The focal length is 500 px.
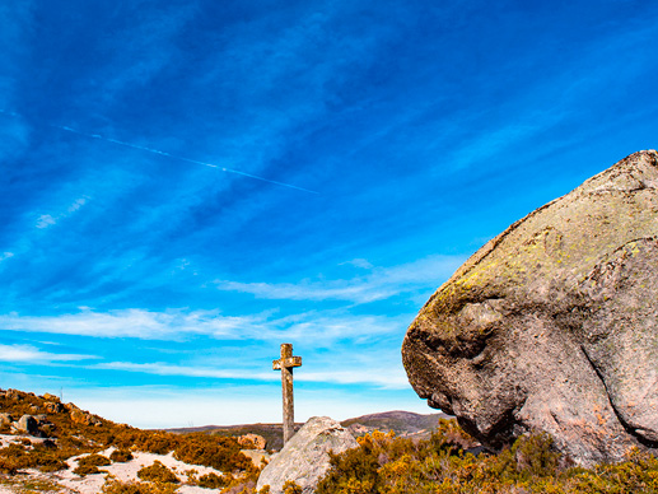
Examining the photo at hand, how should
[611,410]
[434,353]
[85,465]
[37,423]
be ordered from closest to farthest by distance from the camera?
[611,410], [434,353], [85,465], [37,423]

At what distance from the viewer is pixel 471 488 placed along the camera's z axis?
10.4 meters

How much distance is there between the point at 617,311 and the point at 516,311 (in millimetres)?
1786

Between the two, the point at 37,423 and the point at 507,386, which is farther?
the point at 37,423

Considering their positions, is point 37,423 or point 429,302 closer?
point 429,302

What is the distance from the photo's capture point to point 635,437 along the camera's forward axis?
31.9 ft

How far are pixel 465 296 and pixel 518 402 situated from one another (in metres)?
2.36

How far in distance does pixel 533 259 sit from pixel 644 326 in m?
2.22

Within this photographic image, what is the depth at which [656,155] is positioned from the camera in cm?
1275

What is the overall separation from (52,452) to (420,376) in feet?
89.8

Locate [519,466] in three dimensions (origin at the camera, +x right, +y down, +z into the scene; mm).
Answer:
(3610, 4157, 10556)

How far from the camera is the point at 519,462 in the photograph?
10582mm

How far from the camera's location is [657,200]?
1061 centimetres

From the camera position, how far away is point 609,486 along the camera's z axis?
9060 mm

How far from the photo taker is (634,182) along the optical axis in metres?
11.5

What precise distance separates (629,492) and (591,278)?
3507 millimetres

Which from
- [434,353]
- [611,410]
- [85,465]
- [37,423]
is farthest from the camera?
[37,423]

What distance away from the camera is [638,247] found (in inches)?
386

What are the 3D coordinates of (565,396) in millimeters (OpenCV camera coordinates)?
(4535, 2831, 10575)

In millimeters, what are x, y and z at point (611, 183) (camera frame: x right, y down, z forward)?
(6229, -1476, 11693)

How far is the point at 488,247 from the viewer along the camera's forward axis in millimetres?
12762

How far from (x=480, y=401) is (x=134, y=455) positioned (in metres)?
27.6
